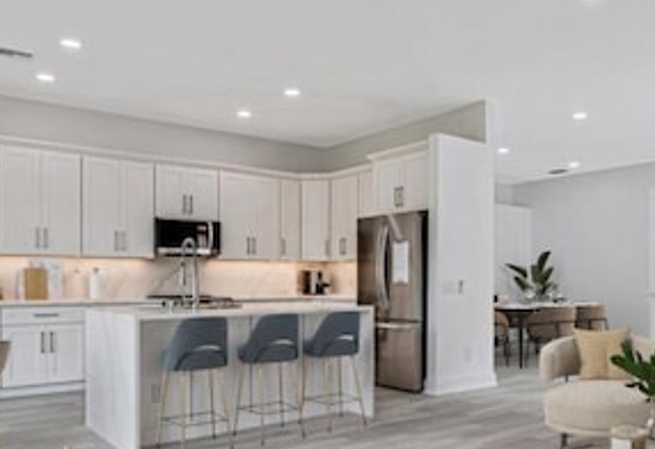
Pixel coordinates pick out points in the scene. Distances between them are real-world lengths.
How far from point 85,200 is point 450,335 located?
173 inches

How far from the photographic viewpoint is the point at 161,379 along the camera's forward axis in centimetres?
486

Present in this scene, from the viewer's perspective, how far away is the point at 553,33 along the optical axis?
5.17m

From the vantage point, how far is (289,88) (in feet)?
22.6

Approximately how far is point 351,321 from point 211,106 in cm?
354

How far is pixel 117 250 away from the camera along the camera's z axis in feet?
25.8

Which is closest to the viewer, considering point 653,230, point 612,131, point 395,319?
point 395,319

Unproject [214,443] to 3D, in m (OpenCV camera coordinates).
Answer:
(-0.85, 1.68, 4.88)

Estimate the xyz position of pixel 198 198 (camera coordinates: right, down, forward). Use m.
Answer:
(-1.59, -0.29, 8.44)

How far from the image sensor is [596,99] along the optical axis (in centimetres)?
703

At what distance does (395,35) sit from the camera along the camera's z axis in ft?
17.5

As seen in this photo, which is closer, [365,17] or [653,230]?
[365,17]

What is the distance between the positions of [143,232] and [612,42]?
219 inches

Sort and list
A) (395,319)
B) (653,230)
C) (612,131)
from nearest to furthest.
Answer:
(395,319), (612,131), (653,230)

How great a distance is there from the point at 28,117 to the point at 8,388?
295cm

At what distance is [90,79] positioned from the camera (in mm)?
6823

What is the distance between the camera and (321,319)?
5.53 metres

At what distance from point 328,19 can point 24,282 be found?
15.4ft

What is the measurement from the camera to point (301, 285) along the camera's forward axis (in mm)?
9325

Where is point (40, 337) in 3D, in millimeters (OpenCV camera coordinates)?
(-3022, 1242, 7127)

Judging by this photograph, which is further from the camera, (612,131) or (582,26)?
(612,131)

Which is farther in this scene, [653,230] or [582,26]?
[653,230]

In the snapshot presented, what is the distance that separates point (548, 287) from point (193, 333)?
853 centimetres
